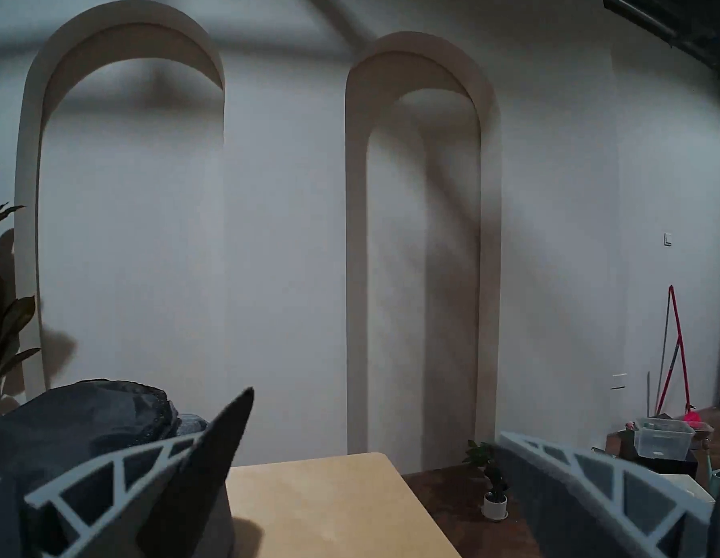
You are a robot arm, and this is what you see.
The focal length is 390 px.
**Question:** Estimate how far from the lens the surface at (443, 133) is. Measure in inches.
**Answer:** 79.8 in

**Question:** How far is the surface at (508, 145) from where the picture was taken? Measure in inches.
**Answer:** 75.6 in

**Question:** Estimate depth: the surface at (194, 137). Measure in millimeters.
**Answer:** 1682 mm

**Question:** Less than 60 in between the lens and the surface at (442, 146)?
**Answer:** no

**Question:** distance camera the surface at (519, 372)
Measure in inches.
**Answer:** 76.1 in

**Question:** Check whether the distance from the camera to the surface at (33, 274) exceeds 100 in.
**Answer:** no

